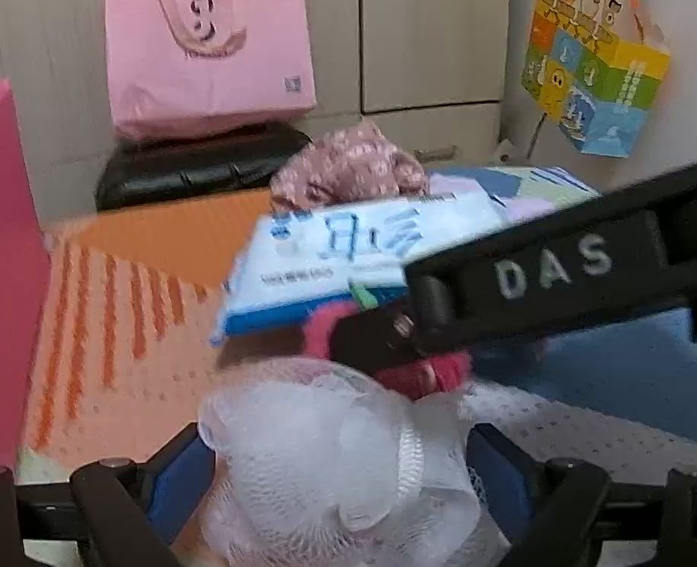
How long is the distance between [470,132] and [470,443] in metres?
1.151

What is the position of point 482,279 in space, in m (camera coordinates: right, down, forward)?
(0.025, -0.001, 0.103)

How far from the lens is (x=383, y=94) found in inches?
42.41

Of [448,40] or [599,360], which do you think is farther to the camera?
[448,40]

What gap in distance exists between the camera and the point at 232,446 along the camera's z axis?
0.132m

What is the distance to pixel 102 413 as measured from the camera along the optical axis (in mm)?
204

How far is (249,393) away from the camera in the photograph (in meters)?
0.138

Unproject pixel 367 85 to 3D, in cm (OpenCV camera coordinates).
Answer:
(3.7, -38.1, 105.4)

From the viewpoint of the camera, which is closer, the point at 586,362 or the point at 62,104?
the point at 586,362

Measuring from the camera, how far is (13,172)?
234mm

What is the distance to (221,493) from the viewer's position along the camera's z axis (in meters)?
0.130

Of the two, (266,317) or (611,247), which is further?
(266,317)

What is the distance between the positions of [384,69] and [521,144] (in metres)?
0.345

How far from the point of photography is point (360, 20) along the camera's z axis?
98.1 centimetres

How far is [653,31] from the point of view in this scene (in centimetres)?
73.2

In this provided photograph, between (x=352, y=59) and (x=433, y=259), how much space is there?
3.270 ft

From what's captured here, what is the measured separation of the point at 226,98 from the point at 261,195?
0.494 meters

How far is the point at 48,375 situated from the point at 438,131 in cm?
106.7

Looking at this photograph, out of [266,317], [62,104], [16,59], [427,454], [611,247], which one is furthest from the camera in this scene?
[62,104]

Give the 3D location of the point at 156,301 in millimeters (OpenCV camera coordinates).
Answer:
(-94, 9, 269)

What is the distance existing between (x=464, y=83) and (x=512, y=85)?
4.53 inches

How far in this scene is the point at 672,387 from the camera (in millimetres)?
216

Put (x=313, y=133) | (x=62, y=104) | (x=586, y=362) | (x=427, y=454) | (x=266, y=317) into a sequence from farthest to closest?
(x=313, y=133), (x=62, y=104), (x=586, y=362), (x=266, y=317), (x=427, y=454)
